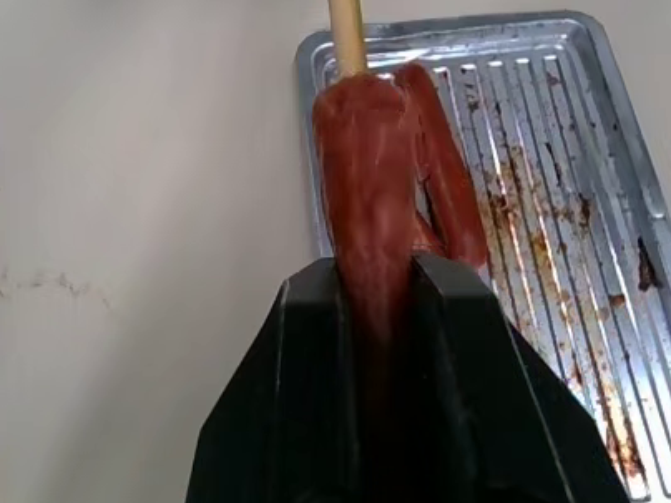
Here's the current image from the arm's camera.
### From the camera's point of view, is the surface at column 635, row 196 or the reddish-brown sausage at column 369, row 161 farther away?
The surface at column 635, row 196

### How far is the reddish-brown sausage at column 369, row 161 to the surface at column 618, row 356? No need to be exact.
19 cm

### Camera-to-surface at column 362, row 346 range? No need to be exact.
8 cm

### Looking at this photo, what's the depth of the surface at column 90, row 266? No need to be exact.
28 cm

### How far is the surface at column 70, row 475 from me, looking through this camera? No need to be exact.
25 cm

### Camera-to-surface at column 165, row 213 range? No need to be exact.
28 cm

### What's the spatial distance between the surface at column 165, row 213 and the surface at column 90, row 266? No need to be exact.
4 cm

